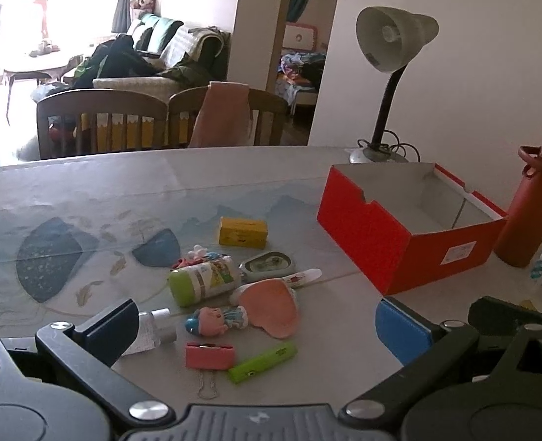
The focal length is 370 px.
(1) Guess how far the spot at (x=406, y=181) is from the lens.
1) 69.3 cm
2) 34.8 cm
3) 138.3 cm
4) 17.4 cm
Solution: 1
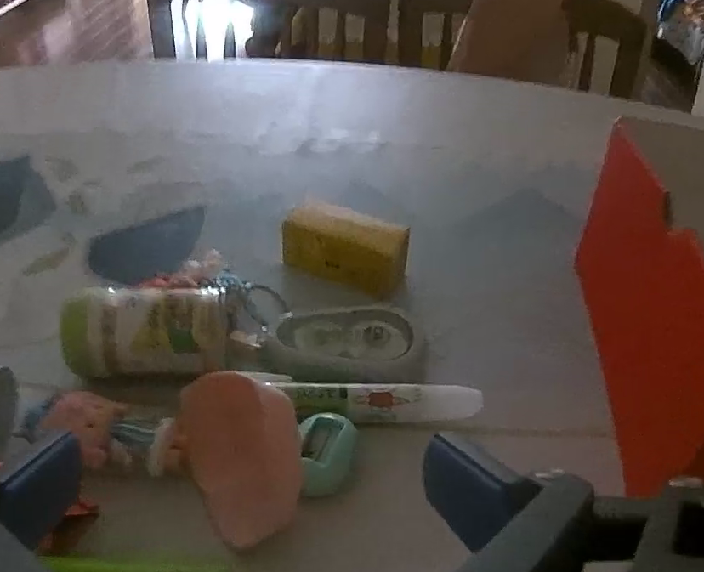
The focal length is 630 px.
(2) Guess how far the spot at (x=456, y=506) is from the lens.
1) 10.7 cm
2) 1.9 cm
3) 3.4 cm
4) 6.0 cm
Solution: 1
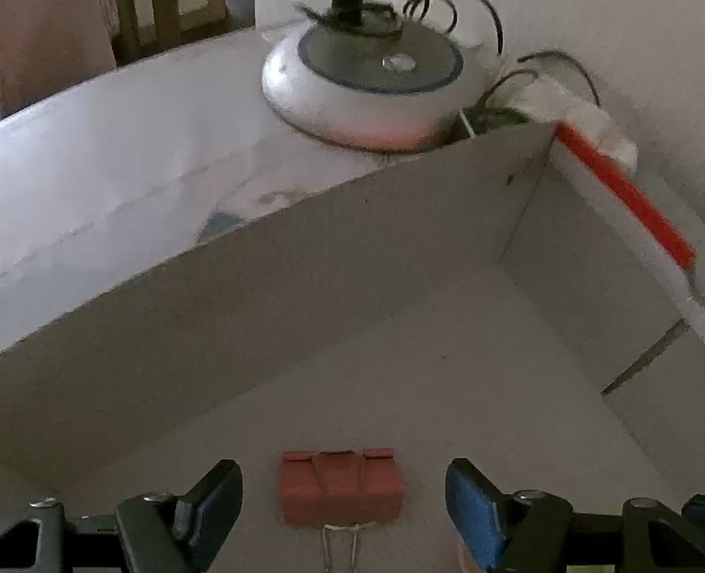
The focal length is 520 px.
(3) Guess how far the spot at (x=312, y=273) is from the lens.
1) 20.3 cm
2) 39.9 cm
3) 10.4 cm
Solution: 1
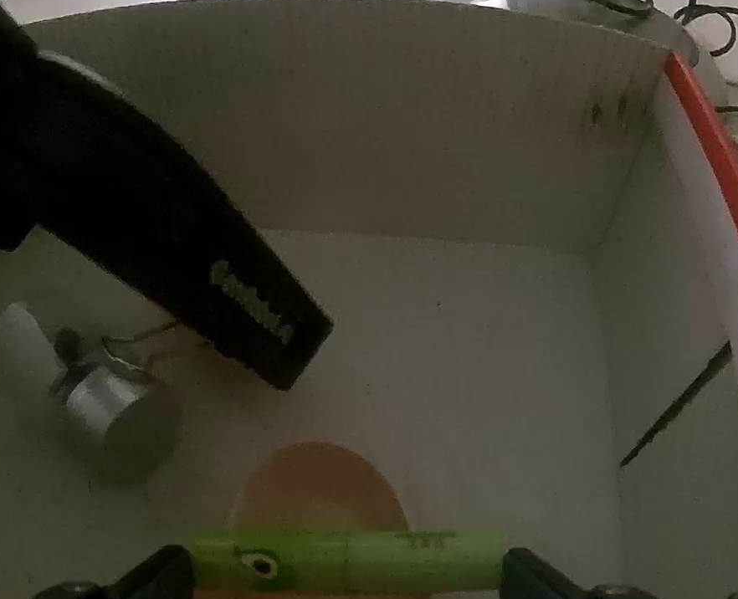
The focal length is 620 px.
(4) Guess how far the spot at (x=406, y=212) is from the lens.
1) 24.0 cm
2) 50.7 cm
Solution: 1
